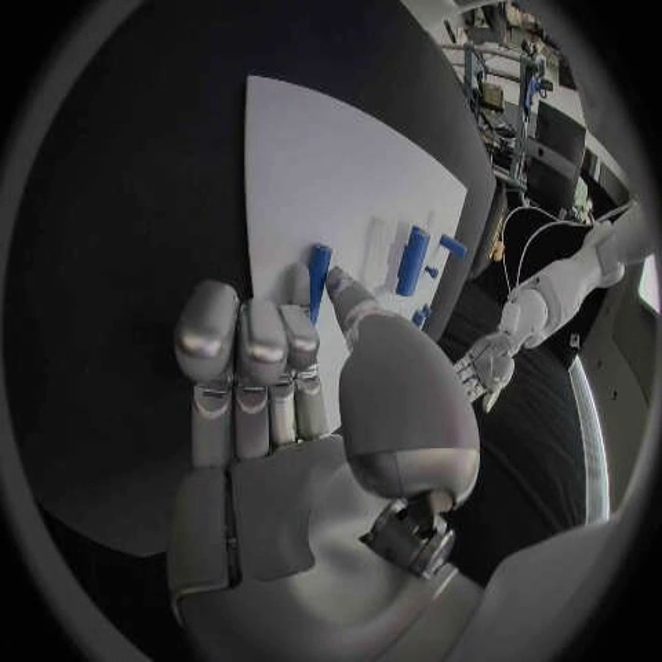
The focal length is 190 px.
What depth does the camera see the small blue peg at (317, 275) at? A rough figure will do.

Roughly 5 inches

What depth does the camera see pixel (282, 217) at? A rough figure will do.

Roughly 4 inches

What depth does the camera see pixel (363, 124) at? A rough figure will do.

Roughly 4 inches

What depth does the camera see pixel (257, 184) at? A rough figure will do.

Roughly 3 inches

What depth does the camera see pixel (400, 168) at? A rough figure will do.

Roughly 5 inches

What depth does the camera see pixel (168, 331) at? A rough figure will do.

Roughly 4 inches

